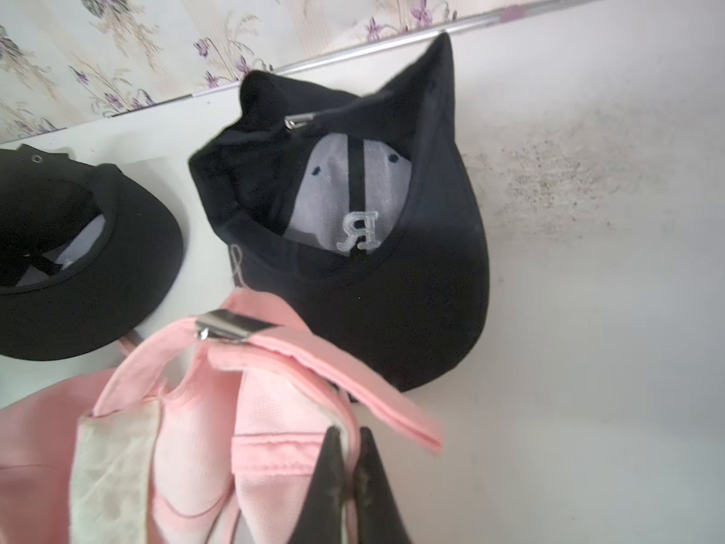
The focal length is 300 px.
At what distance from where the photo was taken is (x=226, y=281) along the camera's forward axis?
268 mm

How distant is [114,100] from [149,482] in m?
0.563

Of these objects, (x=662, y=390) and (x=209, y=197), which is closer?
(x=662, y=390)

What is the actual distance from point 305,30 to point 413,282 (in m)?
0.351

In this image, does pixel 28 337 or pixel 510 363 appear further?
pixel 28 337

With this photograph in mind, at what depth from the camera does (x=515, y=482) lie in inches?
6.62

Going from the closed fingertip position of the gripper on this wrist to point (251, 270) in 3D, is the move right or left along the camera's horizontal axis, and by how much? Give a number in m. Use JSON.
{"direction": "left", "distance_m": 0.078}

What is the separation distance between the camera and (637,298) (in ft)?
0.611

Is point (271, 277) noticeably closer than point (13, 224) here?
Yes

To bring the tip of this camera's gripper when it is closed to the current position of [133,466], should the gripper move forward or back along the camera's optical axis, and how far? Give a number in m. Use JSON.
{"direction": "forward", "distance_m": 0.026}

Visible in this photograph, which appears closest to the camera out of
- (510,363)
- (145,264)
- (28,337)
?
(510,363)

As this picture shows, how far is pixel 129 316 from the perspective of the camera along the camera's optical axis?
260 millimetres

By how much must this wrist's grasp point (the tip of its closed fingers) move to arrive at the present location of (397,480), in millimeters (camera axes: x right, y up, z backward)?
(25, -63, -85)

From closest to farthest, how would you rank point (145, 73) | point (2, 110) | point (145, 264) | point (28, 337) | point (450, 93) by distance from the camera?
point (450, 93) < point (28, 337) < point (145, 264) < point (145, 73) < point (2, 110)

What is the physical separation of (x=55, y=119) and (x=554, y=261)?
76.2cm

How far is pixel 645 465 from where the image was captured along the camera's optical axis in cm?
15.9

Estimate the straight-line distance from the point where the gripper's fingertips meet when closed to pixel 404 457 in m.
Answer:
0.107

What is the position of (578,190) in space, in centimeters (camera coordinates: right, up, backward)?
(14.7, 5.2, -21.8)

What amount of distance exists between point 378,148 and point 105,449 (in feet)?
0.767

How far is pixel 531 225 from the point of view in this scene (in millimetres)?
217

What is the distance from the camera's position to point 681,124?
21.8cm

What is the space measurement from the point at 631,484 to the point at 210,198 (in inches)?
12.47

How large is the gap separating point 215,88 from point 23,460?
16.98 inches

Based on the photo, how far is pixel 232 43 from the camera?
0.379 meters

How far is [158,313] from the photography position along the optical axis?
0.273 m

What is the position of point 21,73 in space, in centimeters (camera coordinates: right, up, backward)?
(-52.0, 28.2, -43.0)

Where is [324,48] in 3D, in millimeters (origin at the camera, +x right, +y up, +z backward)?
(-49, 262, -380)
